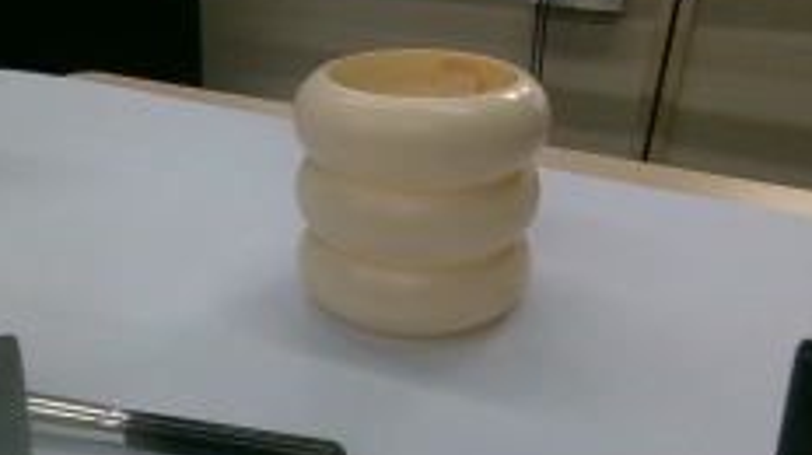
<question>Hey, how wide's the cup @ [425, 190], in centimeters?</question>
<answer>I'd put it at 9 cm.</answer>
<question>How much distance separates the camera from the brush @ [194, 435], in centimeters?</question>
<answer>I'd estimate 25 cm.</answer>
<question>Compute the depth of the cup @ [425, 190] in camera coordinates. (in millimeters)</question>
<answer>Somewhere near 280 mm.</answer>
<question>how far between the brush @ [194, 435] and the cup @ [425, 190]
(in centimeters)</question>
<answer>Best guess: 12 cm.</answer>
